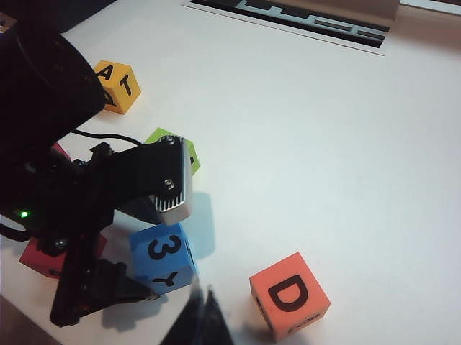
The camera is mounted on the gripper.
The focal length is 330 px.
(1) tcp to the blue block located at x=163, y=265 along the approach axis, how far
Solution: Approximately 14.7 centimetres.
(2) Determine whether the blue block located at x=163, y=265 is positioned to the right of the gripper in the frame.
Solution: no
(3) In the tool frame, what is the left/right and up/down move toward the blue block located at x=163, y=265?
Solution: The in-plane displacement from the gripper axis to the blue block located at x=163, y=265 amounts to 5.9 centimetres to the left and 14.8 centimetres down.
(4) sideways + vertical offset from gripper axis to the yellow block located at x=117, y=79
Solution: Move the gripper 16.2 centimetres to the left and 4.8 centimetres down.
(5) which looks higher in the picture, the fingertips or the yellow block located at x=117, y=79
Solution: In the picture, the yellow block located at x=117, y=79 appears higher than the fingertips.
